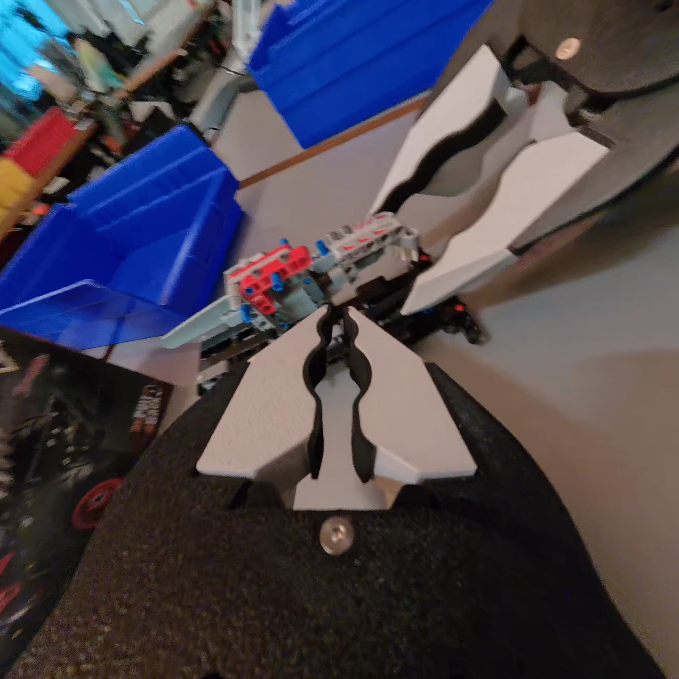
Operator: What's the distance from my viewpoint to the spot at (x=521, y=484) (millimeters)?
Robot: Roughly 62 mm.
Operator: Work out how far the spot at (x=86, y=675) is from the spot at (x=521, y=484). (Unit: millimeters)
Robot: Roughly 77 mm.
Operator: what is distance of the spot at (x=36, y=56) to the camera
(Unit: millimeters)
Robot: Roughly 4451 mm.
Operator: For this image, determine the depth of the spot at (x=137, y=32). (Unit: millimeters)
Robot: Roughly 4731 mm.
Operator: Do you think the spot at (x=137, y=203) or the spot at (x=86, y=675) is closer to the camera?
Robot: The spot at (x=86, y=675).
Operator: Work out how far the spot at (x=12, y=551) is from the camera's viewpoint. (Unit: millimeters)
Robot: Roughly 172 mm.
